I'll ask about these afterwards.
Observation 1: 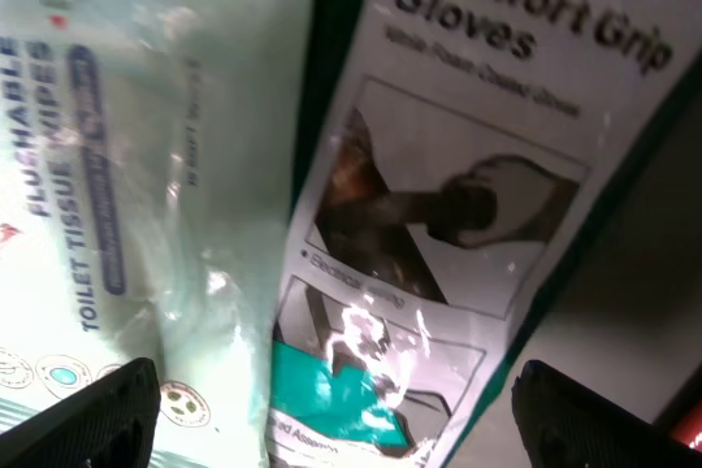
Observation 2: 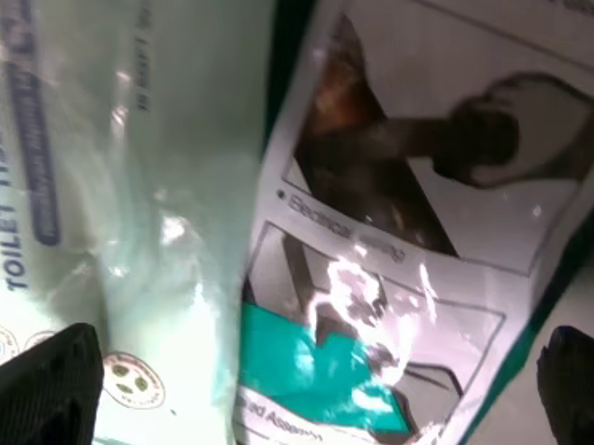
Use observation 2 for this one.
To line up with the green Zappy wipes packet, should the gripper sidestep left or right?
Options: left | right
left
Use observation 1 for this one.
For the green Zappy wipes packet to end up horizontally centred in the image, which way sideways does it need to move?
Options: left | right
right
